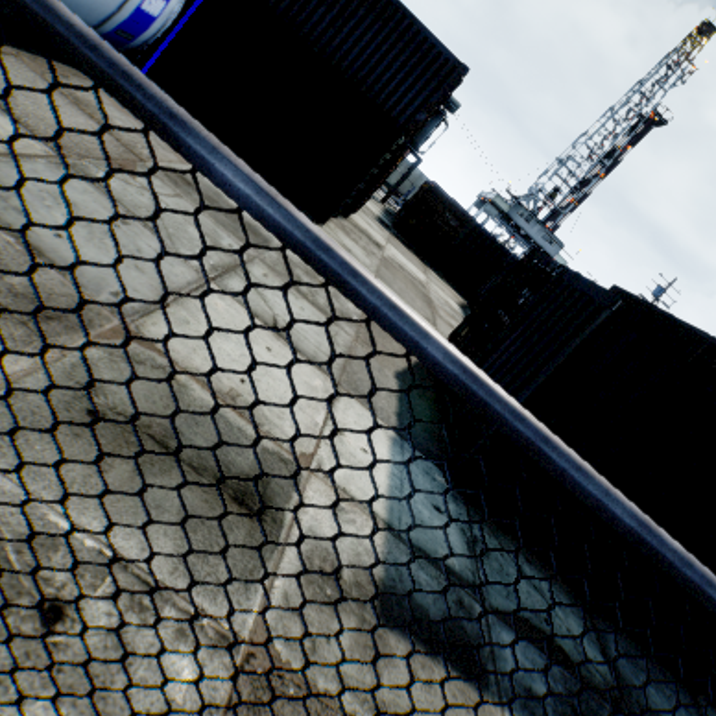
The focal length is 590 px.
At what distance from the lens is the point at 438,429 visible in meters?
8.59

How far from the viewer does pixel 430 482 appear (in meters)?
6.85

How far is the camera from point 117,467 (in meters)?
3.73

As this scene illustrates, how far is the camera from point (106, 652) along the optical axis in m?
2.85

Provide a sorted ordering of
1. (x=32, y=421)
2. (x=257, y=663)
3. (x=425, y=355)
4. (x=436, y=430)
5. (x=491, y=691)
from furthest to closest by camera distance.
(x=436, y=430)
(x=491, y=691)
(x=32, y=421)
(x=257, y=663)
(x=425, y=355)

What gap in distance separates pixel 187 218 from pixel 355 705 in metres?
6.26

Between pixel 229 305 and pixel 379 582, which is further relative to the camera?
pixel 229 305

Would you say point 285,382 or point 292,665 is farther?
point 285,382

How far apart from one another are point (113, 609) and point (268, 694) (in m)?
0.89

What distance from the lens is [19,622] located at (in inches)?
106

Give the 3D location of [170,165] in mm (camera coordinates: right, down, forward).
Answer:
(-2830, -3039, 9404)

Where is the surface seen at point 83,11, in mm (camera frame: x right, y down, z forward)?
(-3783, -4902, 8500)

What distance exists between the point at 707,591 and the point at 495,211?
61400 millimetres

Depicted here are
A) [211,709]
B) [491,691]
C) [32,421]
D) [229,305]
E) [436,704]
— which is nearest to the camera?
[211,709]

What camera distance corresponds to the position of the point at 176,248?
274 inches

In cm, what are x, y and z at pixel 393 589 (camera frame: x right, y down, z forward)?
(31, 175, 469)

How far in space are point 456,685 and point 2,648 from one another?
2.94m

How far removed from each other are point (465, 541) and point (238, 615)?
3346mm

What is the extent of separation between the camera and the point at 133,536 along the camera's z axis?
3425 millimetres

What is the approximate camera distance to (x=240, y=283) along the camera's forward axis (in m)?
7.54

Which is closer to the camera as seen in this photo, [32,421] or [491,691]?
[32,421]

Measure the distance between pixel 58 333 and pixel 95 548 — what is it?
5.68 ft

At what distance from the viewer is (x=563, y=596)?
22.9 ft
